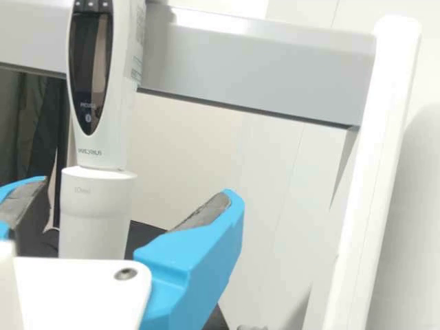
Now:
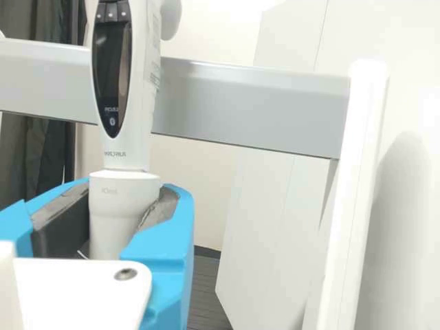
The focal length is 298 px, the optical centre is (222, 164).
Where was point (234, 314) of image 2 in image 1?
[229, 303]
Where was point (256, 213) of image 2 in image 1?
[256, 199]
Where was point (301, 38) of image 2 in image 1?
[313, 10]
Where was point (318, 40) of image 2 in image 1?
[332, 10]
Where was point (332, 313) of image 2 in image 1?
[346, 300]
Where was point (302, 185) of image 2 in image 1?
[309, 167]
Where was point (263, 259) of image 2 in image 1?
[262, 246]
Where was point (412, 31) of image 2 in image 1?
out of view
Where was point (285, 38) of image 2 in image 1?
[295, 11]
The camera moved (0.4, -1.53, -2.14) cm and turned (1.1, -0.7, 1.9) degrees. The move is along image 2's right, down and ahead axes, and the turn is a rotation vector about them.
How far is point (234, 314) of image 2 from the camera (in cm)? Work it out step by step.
In image 1: (229, 303)
Lens distortion: small
Without the rotation = (229, 303) rotated by (-1.1, 0.7, -1.9) degrees = (237, 310)
Disparity in y = 310 − 314 = -4 px, too small to triangulate
Depth ≈ 42.4 cm
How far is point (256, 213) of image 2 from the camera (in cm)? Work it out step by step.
In image 1: (256, 199)
Lens distortion: small
Without the rotation = (256, 199) rotated by (-1.1, 0.7, -1.9) degrees = (261, 204)
Disparity in y = 204 − 213 = -9 px, too small to triangulate
Depth ≈ 38.9 cm
